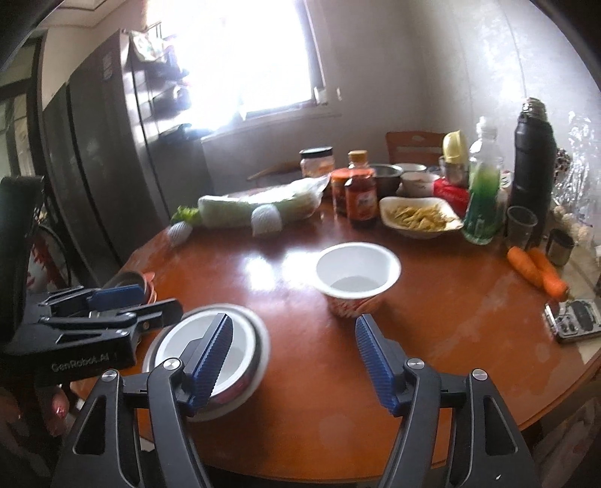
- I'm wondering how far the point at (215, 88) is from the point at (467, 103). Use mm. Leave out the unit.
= 1544
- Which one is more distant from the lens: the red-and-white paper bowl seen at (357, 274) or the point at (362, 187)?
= point at (362, 187)
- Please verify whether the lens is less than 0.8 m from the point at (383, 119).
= no
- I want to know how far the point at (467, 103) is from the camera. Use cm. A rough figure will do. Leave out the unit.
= 73
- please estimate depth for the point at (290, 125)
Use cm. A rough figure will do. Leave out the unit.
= 128
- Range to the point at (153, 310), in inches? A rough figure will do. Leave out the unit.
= 5
